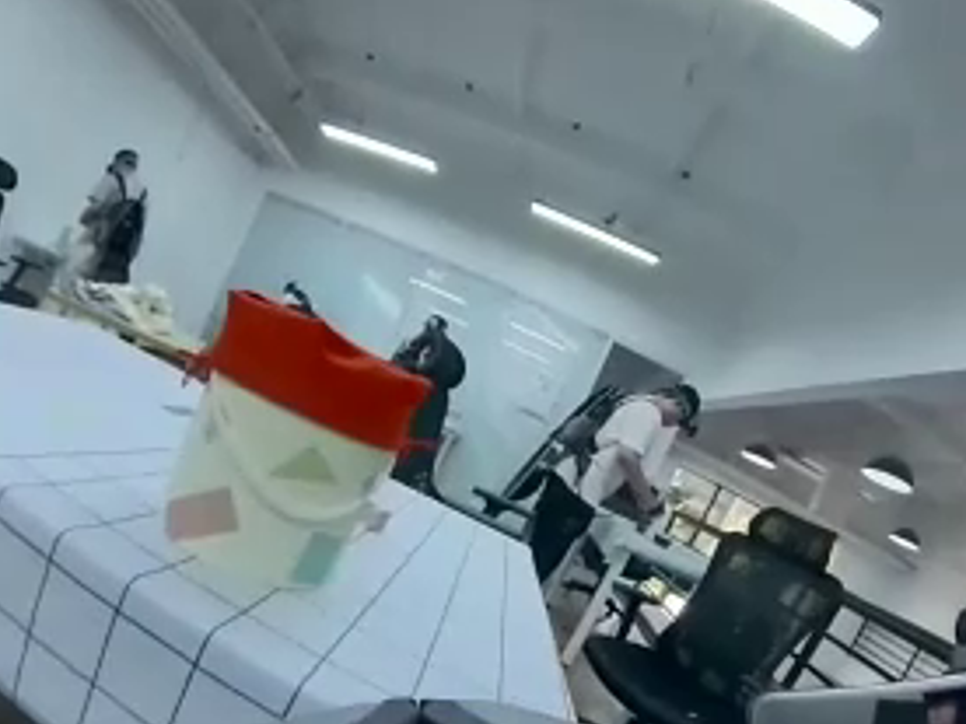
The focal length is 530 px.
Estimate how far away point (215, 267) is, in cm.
589.3
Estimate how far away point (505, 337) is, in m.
5.570
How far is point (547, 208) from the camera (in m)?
4.449
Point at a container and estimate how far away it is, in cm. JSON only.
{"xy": [295, 449], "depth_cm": 39.6}
